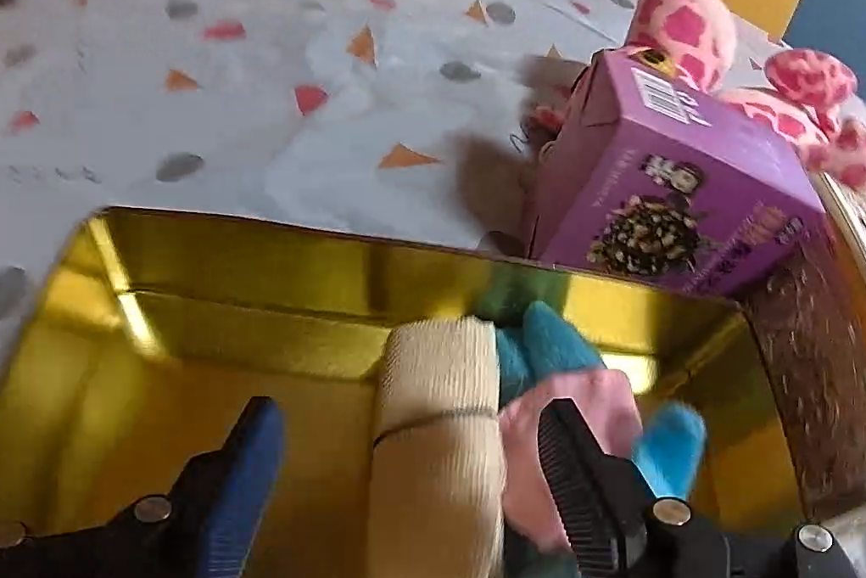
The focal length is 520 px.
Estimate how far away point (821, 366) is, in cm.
17.5
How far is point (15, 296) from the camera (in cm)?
19.0
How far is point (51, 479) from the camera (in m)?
0.144
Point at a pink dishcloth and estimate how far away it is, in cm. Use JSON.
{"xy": [605, 398], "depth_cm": 15.9}
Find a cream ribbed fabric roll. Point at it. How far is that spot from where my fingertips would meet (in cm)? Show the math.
Where the fingertips would meet: at (408, 405), depth ~ 13.1 cm
Cream ribbed fabric roll: at (435, 517), depth ~ 14.4 cm
Ahead = object depth - fingertip depth = 14.4 - 13.1 = 1.3 cm
Right of the fingertips ~ 0.8 cm
Down from the fingertips ~ 3.9 cm
Straight-line distance = sqrt(ahead**2 + right**2 + down**2) = sqrt(1.3**2 + 0.8**2 + 3.9**2) = 4.2 cm
